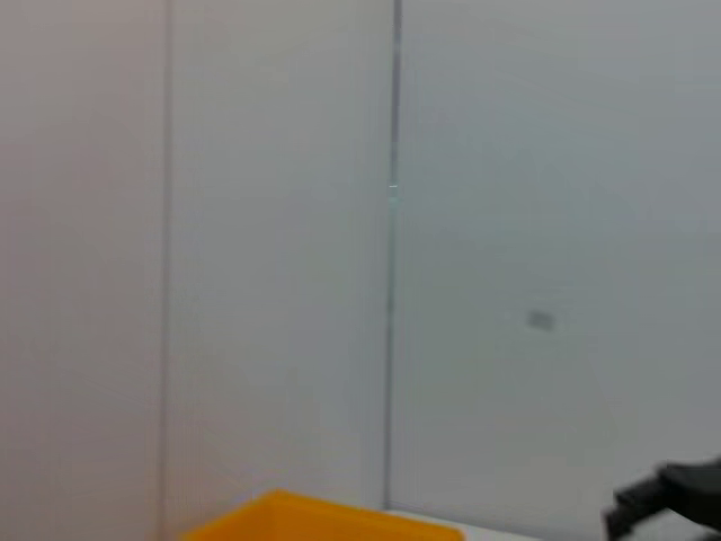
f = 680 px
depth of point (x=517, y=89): 85.1 centimetres.
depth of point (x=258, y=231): 68.0 centimetres.
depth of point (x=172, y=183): 57.9 centimetres.
